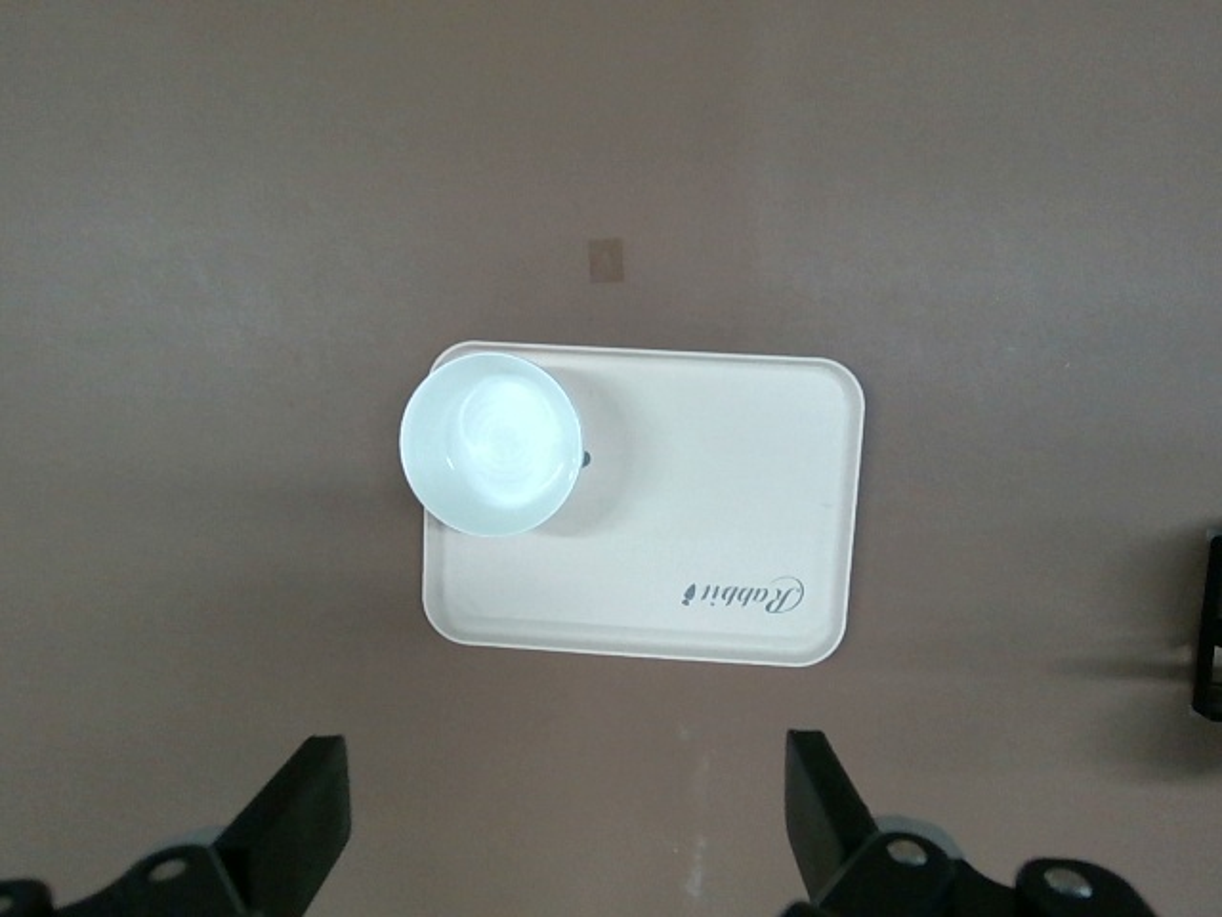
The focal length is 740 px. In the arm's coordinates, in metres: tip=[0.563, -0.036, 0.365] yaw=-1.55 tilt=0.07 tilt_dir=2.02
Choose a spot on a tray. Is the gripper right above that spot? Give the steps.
Tray: pixel (697, 543)
Spot straight below the gripper: (637, 492)
Error right in the image ≈ 0.042 m
Error up in the image ≈ -0.038 m
Image right, in the arm's axes = (cos(yaw), sin(yaw)) = (cos(-1.55), sin(-1.55)) = (0.021, -1.000)
Image up, in the arm's axes = (-sin(yaw), cos(yaw)) = (1.000, 0.021)
Move = error right × image right + error up × image up = 0.042 × (0.021, -1.000) + (-0.038) × (1.000, 0.021) = (-0.037, -0.043) m
Goal = tip + move = (0.563, -0.036) + (-0.037, -0.043) = (0.526, -0.079) m
Length of the move = √((-0.037)² + (-0.043)²) = 0.057 m
Lined up (within 0.02 m)? 0.057 ≥ 0.02, so no
